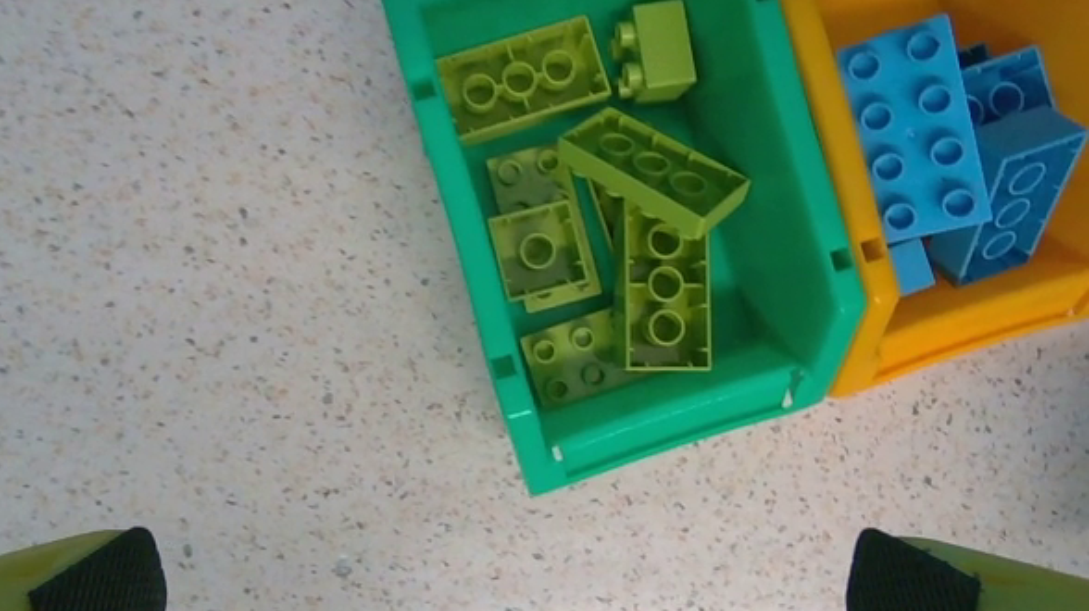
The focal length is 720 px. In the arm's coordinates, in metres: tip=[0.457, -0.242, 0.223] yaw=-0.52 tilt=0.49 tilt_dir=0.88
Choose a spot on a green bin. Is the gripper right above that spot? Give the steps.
Green bin: pixel (682, 424)
Going straight down, the gripper lands at: (464, 394)
Offset right in the image ≈ 0.081 m
Offset up in the image ≈ -0.008 m
Image right, in the arm's axes = (cos(yaw), sin(yaw)) = (cos(-0.52), sin(-0.52)) = (0.868, -0.497)
Image up, in the arm's axes = (-sin(yaw), cos(yaw)) = (0.497, 0.868)
Move = offset right × image right + offset up × image up = 0.081 × (0.868, -0.497) + (-0.008) × (0.497, 0.868) = (0.066, -0.047) m
New position = tip + move = (0.457, -0.242) + (0.066, -0.047) = (0.523, -0.289) m
Distance to move = √(0.066² + (-0.047)²) = 0.081 m
Lined up (within 0.02 m)? 0.081 ≥ 0.02, so no
